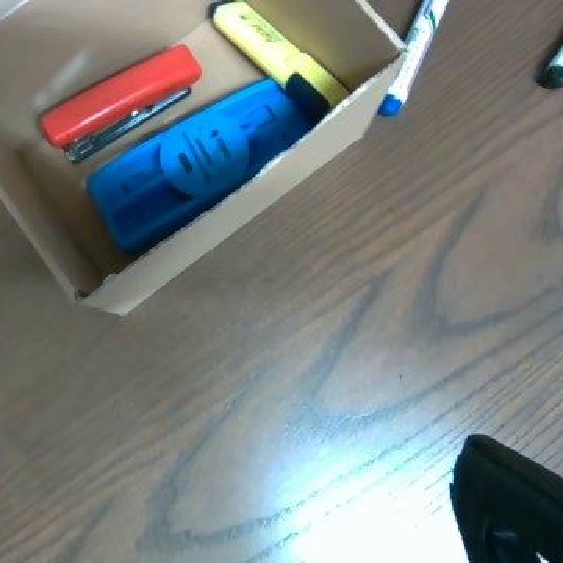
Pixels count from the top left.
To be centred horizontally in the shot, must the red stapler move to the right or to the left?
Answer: right
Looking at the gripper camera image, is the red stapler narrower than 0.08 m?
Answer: yes
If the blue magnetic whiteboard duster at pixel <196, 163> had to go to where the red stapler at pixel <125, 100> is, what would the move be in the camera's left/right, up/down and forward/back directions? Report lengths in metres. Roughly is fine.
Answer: left 0.04 m; up 0.04 m; forward 0.00 m
